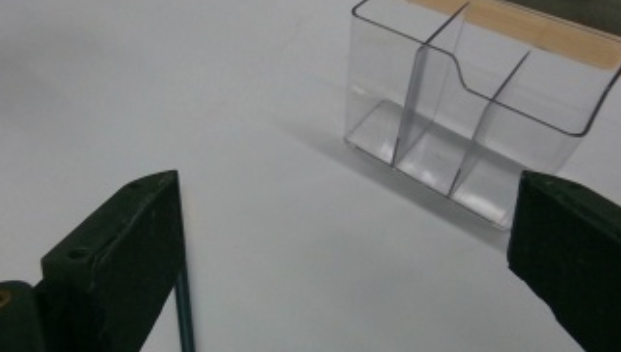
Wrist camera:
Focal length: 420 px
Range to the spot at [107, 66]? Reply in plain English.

I'd say 35.6cm.

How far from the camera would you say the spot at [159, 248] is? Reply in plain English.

Roughly 8.3cm from the viewpoint.

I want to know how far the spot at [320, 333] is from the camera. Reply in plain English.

Estimated at 21.7cm.

